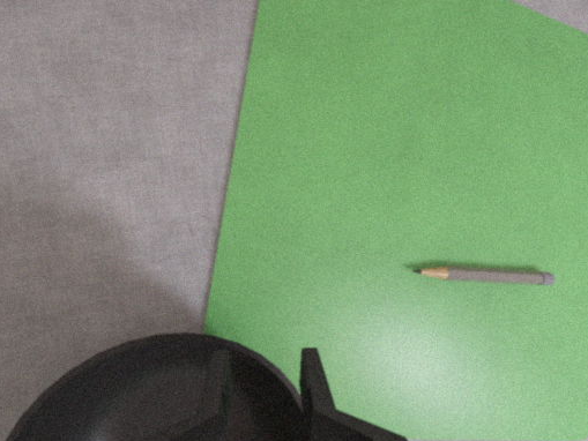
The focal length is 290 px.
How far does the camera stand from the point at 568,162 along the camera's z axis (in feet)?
0.88

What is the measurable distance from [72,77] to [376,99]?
0.628ft

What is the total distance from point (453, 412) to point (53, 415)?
0.834 ft

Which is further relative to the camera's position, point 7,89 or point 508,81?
point 508,81

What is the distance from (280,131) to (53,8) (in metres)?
0.14

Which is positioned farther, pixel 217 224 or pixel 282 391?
pixel 217 224

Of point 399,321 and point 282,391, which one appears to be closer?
point 282,391

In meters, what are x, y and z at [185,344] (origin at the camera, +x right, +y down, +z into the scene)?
(-0.057, 0.065, 0.147)

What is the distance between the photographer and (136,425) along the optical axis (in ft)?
0.51

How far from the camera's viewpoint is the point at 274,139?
191mm

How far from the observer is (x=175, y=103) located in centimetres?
17.6

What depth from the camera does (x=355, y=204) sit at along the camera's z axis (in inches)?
8.12

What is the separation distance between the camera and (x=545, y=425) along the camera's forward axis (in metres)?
0.25

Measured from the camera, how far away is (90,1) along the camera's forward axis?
6.50 inches

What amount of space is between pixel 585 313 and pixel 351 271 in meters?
0.22

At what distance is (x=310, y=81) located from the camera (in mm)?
201

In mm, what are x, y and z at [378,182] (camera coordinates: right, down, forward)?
(58, -26, 212)
